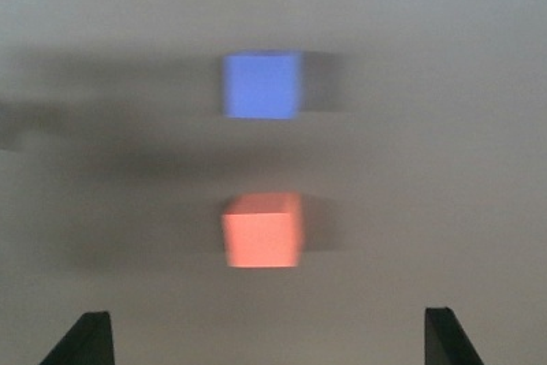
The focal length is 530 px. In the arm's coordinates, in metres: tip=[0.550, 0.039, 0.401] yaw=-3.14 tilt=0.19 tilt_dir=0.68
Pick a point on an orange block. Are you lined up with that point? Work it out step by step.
Orange block: pixel (263, 230)
Spot straight below the gripper: (348, 91)
Gap right in the picture ≈ -0.081 m
Gap up in the picture ≈ -0.133 m
Picture right, in the arm's axes = (cos(yaw), sin(yaw)) = (cos(-3.14), sin(-3.14)) = (-1.000, -0.002)
Picture up, in the arm's axes = (-sin(yaw), cos(yaw)) = (0.002, -1.000)
Move = gap right · picture right + gap up · picture up = -0.081 · (-1.000, -0.002) + (-0.133) · (0.002, -1.000) = (0.081, 0.133) m
New position = tip + move = (0.550, 0.039) + (0.081, 0.133) = (0.631, 0.172) m
Length of the move = √(0.081² + 0.133²) = 0.156 m
Lined up (within 0.02 m)? 0.156 ≥ 0.02, so no
